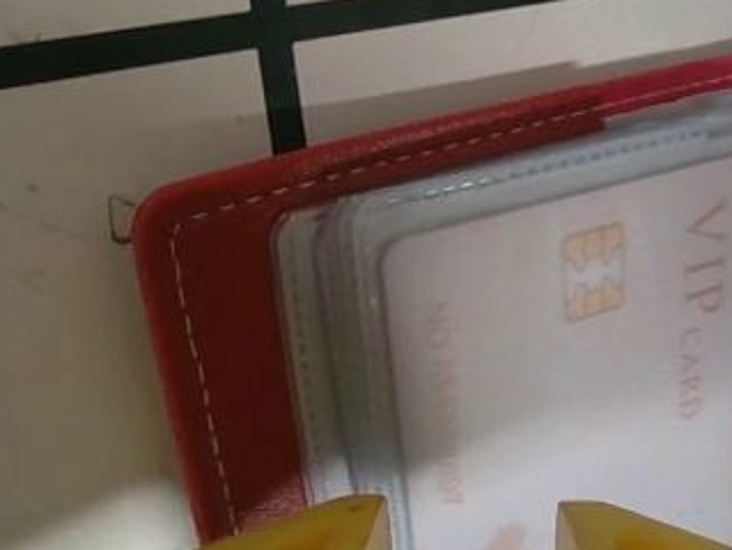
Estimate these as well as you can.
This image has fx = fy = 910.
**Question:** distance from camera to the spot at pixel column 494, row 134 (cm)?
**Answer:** 10.1 cm

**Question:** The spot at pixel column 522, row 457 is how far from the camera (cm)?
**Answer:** 10.6 cm

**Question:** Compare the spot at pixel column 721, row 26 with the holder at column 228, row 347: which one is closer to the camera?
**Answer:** the holder at column 228, row 347

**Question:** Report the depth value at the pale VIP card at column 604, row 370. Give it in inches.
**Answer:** 4.1 in

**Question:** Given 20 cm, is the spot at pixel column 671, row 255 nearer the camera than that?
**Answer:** yes

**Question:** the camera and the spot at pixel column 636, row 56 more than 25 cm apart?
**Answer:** no

